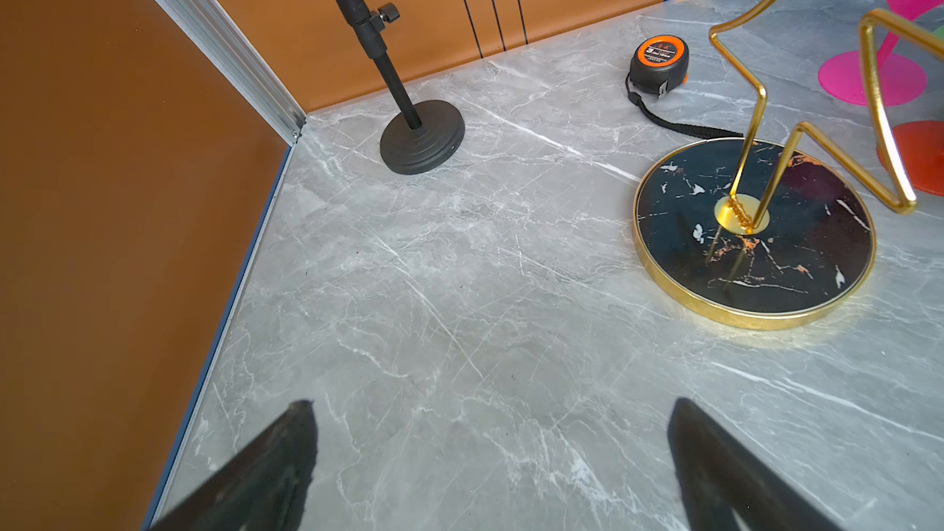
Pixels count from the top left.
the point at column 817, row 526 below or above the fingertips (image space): below
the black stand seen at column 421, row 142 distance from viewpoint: 430 millimetres
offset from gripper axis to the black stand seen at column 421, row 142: 89 millimetres to the left, 36 millimetres down
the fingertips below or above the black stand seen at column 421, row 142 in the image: below
